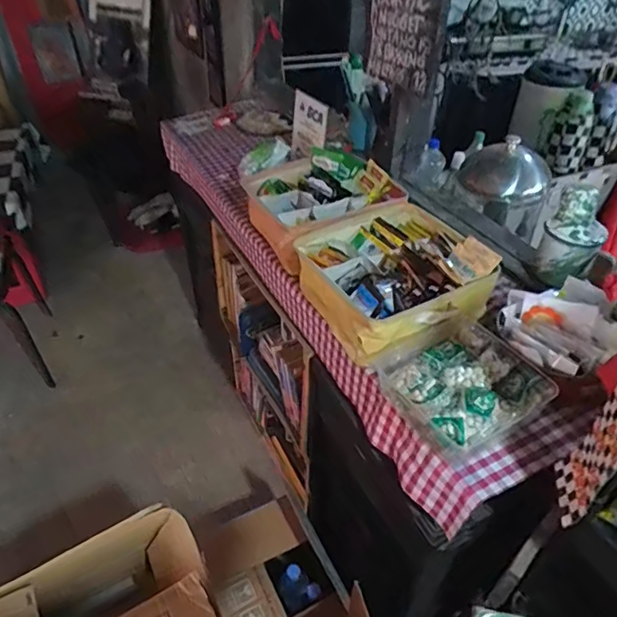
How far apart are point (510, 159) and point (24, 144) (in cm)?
180.9

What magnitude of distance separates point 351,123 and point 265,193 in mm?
490

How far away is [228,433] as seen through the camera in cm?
189.4

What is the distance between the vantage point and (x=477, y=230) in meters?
1.184

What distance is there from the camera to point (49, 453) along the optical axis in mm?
1803

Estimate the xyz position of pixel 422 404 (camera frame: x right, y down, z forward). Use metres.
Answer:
(0.161, 0.135, 0.718)

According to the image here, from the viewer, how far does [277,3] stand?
6.760 ft

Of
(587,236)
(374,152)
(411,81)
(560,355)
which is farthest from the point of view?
(374,152)

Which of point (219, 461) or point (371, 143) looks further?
point (219, 461)

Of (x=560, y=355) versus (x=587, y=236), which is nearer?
(x=560, y=355)

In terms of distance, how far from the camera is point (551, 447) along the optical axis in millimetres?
732

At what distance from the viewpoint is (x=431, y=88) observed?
1.167 m

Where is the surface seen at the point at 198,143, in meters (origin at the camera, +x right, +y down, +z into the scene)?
(-0.332, -0.498, 1.533)

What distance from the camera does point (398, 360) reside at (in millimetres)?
856

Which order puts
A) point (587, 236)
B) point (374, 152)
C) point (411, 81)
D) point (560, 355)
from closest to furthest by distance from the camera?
point (560, 355)
point (587, 236)
point (411, 81)
point (374, 152)

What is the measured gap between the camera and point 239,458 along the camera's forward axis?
5.995 feet

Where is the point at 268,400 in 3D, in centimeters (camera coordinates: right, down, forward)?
(-13.2, 30.1, 166.9)

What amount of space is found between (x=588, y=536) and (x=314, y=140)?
1084 mm

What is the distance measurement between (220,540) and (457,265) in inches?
34.13

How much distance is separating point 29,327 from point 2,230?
0.451m

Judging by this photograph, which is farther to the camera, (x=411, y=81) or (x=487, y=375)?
(x=411, y=81)

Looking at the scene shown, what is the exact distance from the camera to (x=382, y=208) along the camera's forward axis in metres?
1.052

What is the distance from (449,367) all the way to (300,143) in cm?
86.7
